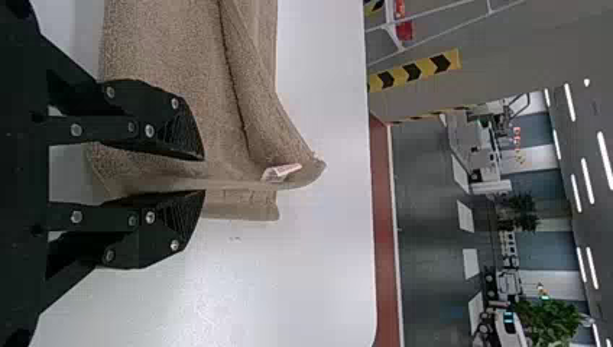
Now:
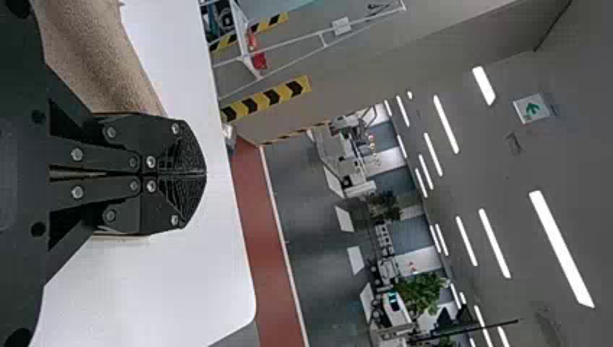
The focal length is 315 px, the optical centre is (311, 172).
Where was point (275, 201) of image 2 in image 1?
[394, 185]
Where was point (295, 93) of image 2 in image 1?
[440, 69]
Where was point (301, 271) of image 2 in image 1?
[408, 262]
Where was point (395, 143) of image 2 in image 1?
[548, 140]
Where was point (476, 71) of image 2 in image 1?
out of view
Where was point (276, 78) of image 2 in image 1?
[422, 51]
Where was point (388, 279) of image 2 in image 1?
[505, 295]
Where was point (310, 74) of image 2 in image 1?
[462, 48]
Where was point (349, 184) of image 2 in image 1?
[477, 179]
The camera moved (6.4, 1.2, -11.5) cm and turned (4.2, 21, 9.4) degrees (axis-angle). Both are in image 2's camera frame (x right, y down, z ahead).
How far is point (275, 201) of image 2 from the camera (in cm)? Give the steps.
In image 1: (394, 185)
Lens distortion: small
Corrected for the turn = (394, 185) rotated by (-4.2, -21, -9.4) degrees = (280, 204)
Disparity in x = 280 - 275 = 5 px, too small to triangulate
Depth by eye: about 344.7 cm
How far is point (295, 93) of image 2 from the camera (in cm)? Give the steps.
In image 1: (440, 69)
Lens distortion: small
Corrected for the turn = (440, 69) rotated by (-4.2, -21, -9.4) degrees = (302, 91)
Disparity in x = 302 - 295 = 7 px, too small to triangulate
Depth by eye: about 239.6 cm
